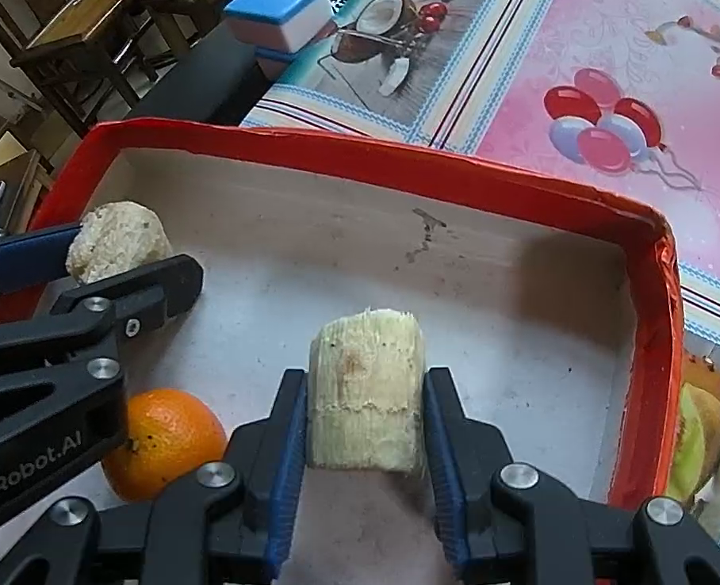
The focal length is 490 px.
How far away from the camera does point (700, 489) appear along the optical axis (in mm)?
105

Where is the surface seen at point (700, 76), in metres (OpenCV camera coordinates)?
(0.136, -0.083, 0.145)

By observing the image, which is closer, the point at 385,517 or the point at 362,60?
the point at 385,517

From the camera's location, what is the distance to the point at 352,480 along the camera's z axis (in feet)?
0.412

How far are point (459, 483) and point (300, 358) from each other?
74 millimetres

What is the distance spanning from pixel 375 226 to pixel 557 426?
83 mm

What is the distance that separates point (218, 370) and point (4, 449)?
85mm

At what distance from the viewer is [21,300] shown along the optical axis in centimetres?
15.2

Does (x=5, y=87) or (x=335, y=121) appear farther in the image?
(x=5, y=87)

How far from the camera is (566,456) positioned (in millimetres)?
116

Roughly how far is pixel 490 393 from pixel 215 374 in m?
0.082

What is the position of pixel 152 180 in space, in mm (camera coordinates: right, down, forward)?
(-83, -44, 178)

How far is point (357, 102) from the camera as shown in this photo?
170 mm

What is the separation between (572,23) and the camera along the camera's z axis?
0.156m

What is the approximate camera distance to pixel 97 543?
63 mm

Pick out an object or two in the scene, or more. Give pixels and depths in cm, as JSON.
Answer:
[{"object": "red-rimmed tray", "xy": [659, 296], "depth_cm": 10.5}]

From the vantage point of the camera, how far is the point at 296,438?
0.325 ft

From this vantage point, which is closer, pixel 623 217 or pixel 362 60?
pixel 623 217
